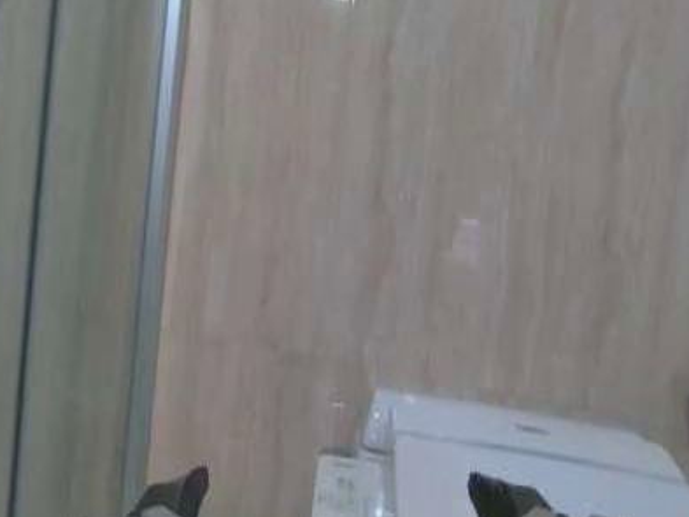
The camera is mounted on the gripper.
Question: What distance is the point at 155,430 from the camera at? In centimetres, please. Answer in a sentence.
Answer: The camera is 91.1 cm from the point at 155,430.

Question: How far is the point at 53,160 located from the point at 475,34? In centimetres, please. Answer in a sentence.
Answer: I'd say 67.3 cm.

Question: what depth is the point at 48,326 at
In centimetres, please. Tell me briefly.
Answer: Around 63.9 cm.

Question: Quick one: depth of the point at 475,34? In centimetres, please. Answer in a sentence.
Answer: Its depth is about 96.8 cm.

